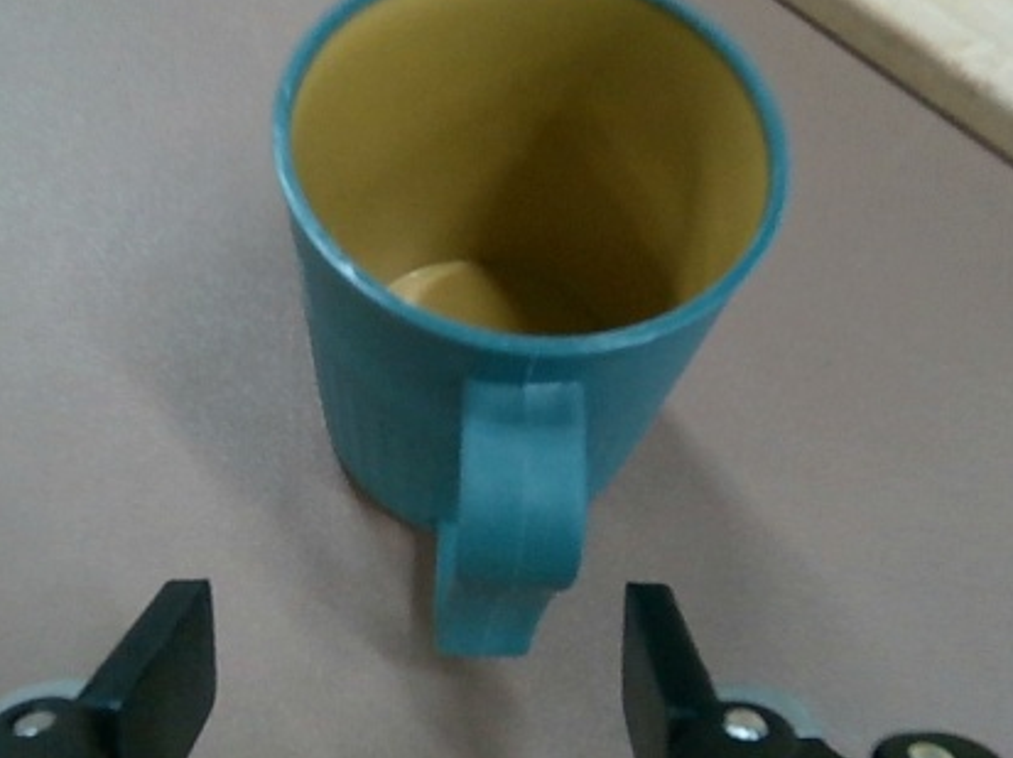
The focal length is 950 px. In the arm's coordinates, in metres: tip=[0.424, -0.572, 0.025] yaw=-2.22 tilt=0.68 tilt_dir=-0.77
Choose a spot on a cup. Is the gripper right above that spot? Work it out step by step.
Cup: pixel (531, 158)
Spot straight below the gripper: (411, 696)
Gap right in the picture ~ 0.022 m
Gap up in the picture ~ 0.096 m
Picture right, in the arm's axes = (cos(yaw), sin(yaw)) = (cos(-2.22), sin(-2.22)) = (-0.605, -0.797)
Picture up, in the arm's axes = (-sin(yaw), cos(yaw)) = (0.797, -0.605)
Move = gap right * picture right + gap up * picture up = 0.022 * (-0.605, -0.797) + 0.096 * (0.797, -0.605) = (0.063, -0.076) m
Goal = tip + move = (0.424, -0.572) + (0.063, -0.076) = (0.487, -0.648) m
Length of the move = sqrt(0.063**2 + (-0.076)**2) = 0.099 m
Lined up (within 0.02 m)? 0.099 >= 0.02, so no
